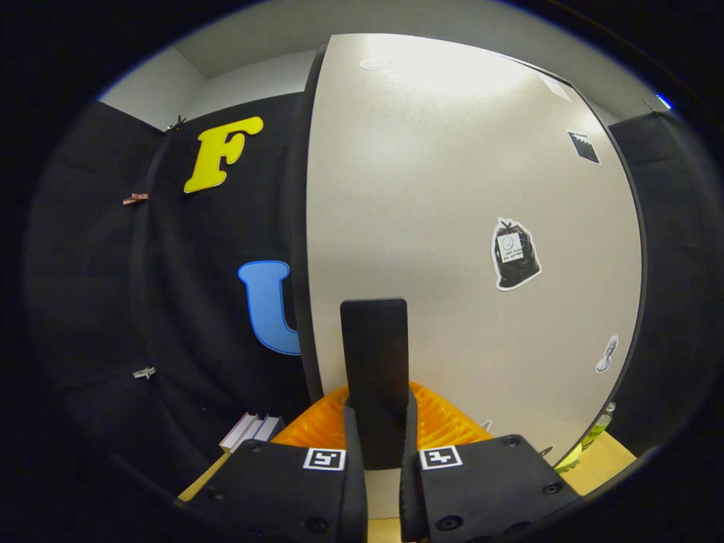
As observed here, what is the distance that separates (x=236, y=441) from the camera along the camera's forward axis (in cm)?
32.3

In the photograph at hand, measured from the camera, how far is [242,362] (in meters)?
0.62

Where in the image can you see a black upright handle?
(374, 340)

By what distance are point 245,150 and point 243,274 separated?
1.371ft

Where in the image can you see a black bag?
[515,255]

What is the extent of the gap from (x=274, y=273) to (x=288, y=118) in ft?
1.75

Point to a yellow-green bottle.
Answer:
(591, 436)

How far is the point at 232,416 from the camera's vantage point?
2.002 ft

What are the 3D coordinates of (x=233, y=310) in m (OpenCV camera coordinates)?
(-0.362, 0.120, 0.620)

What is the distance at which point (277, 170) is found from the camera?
0.60 metres

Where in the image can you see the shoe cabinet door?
(452,226)

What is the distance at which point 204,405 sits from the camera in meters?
0.60

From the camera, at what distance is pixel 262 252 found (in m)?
0.61

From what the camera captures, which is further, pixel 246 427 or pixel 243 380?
pixel 243 380

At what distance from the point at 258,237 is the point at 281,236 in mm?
67

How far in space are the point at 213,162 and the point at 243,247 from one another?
0.33m

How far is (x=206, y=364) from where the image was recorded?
0.61 m

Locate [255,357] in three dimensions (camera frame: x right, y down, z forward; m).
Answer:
(-0.313, 0.279, 0.626)

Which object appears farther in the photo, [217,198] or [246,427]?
[217,198]

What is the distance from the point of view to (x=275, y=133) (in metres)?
0.59
